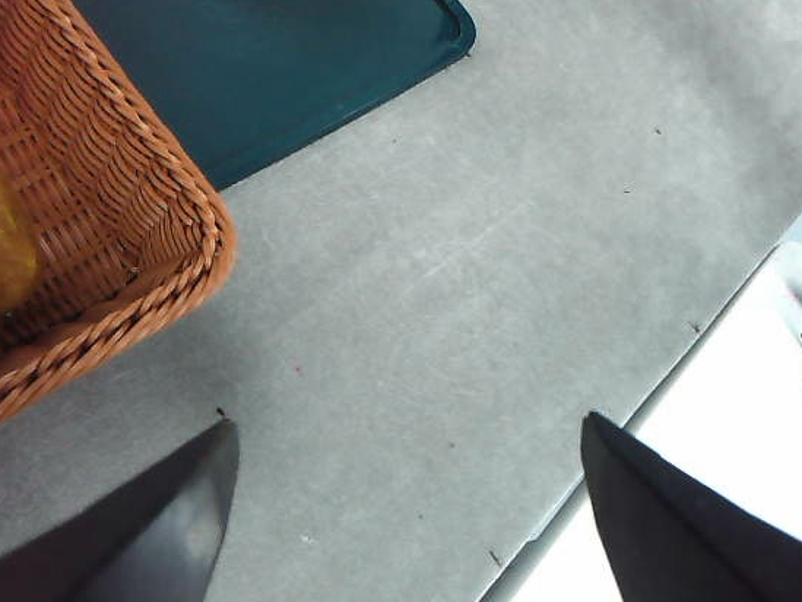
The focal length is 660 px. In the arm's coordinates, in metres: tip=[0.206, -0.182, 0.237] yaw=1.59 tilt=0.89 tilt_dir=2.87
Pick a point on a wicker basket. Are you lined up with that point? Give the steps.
Wicker basket: at (133, 224)
Spot straight below the gripper: (261, 548)
Gap right in the picture: about -0.078 m
Gap up in the picture: about 0.137 m
Picture right, in the arm's axes = (cos(yaw), sin(yaw)) = (cos(1.59), sin(1.59)) = (-0.019, 1.000)
Picture up, in the arm's axes = (-sin(yaw), cos(yaw)) = (-1.000, -0.019)
Move = gap right * picture right + gap up * picture up = -0.078 * (-0.019, 1.000) + 0.137 * (-1.000, -0.019) = (-0.136, -0.081) m
New position = tip + move = (0.206, -0.182) + (-0.136, -0.081) = (0.070, -0.263) m
Length of the move = sqrt((-0.136)^2 + (-0.081)^2) = 0.158 m
Lined up (within 0.02 m)? 0.158 >= 0.02, so no
